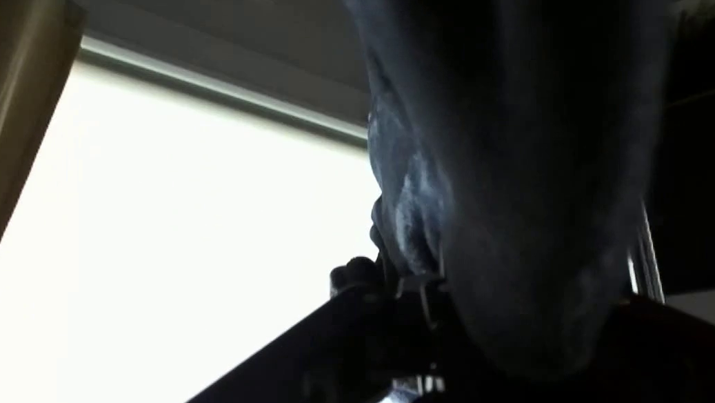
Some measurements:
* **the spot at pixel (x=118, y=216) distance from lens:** 115.0 cm.
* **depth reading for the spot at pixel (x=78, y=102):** 117.2 cm.
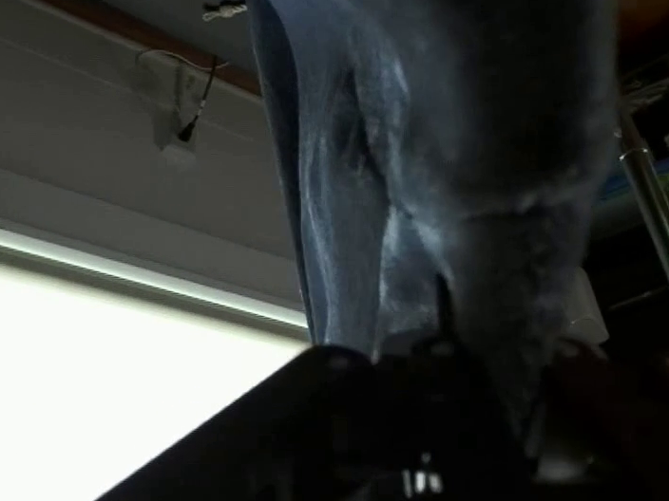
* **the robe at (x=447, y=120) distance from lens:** 11.9 cm.
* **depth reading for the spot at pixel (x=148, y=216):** 150.6 cm.
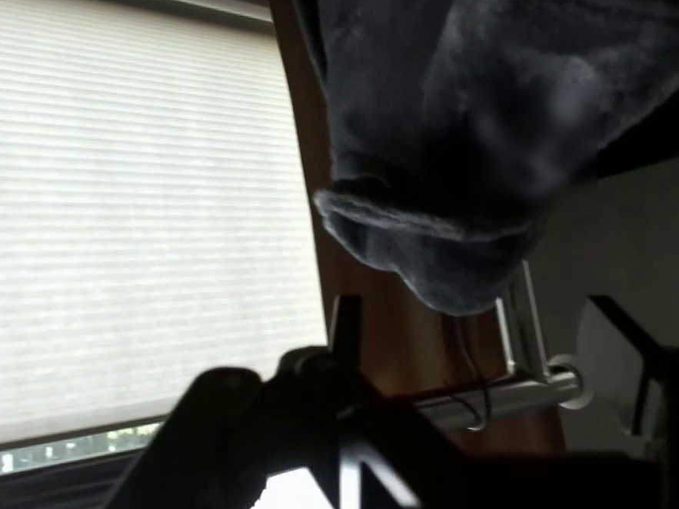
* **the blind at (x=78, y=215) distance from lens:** 91.0 cm.
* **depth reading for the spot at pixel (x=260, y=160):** 106.7 cm.
